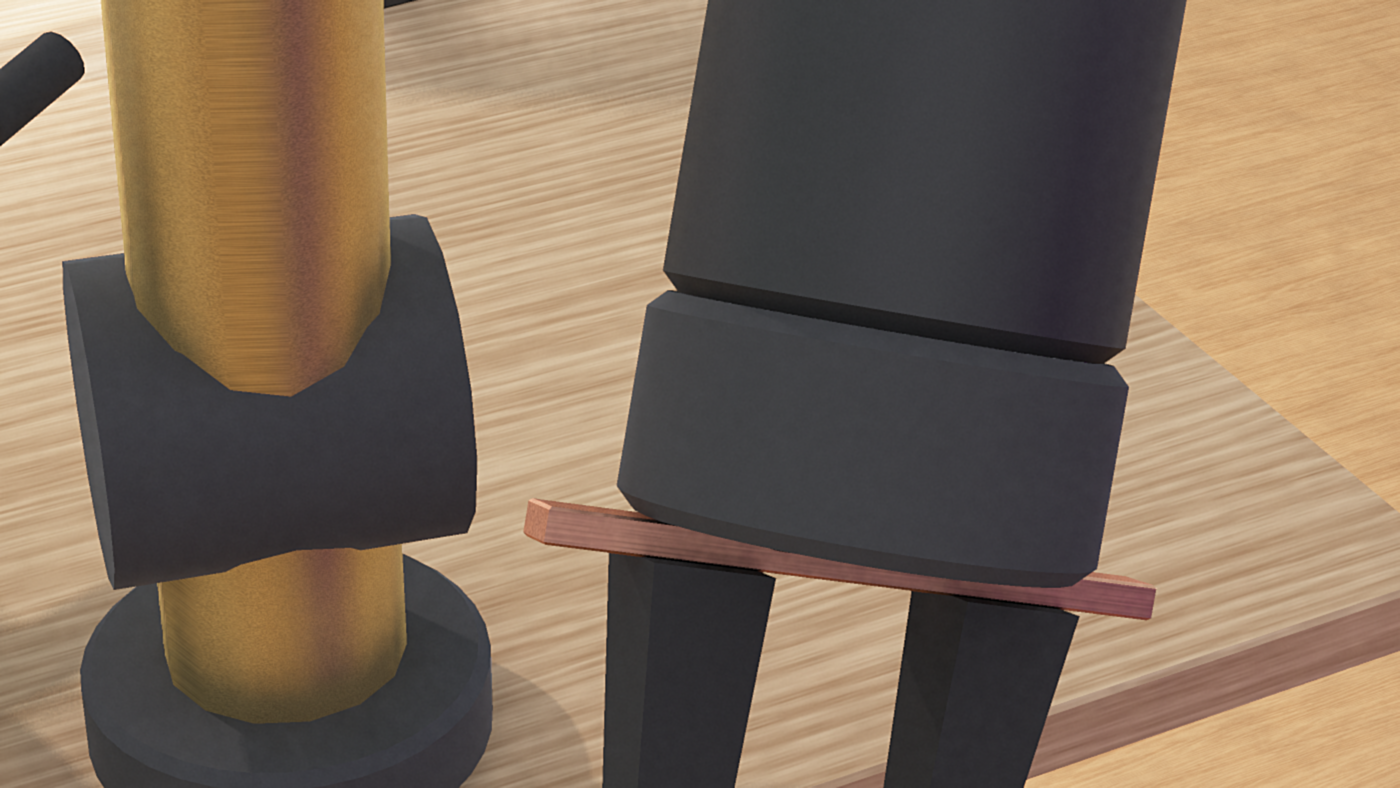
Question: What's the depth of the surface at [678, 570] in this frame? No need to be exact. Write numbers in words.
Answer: Forty-eight centimetres.

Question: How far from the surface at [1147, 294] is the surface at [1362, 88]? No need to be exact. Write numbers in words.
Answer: Fifty centimetres.

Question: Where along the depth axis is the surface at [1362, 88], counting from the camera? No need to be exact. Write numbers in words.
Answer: Three hundred twenty-three centimetres.

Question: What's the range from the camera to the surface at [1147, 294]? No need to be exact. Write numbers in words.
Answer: Two hundred eighty-eight centimetres.

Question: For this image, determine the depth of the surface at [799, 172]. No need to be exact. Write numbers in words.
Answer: Forty-six centimetres.

